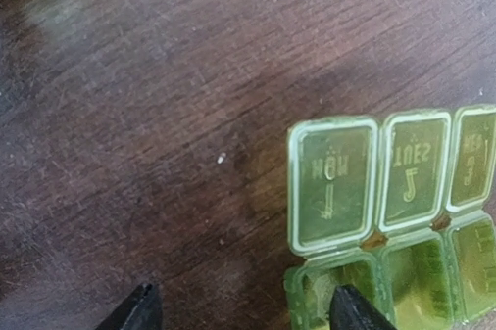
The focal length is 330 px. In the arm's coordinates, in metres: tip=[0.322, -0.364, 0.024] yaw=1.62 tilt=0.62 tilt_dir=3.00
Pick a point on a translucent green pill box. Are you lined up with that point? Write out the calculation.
Translucent green pill box: pixel (388, 220)
Where the gripper would land, going straight down: (242, 290)
Offset right in the picture ≈ 0.043 m
Offset up in the picture ≈ 0.025 m
Picture right, in the arm's axes = (cos(yaw), sin(yaw)) = (cos(1.62), sin(1.62)) = (-0.049, 0.999)
Picture up, in the arm's axes = (-sin(yaw), cos(yaw)) = (-0.999, -0.049)
Move = offset right × picture right + offset up × picture up = 0.043 × (-0.049, 0.999) + 0.025 × (-0.999, -0.049) = (-0.027, 0.042) m
New position = tip + move = (0.322, -0.364) + (-0.027, 0.042) = (0.295, -0.322) m
Distance to move = √((-0.027)² + 0.042²) = 0.050 m
Lined up (within 0.02 m)? 0.050 ≥ 0.02, so no
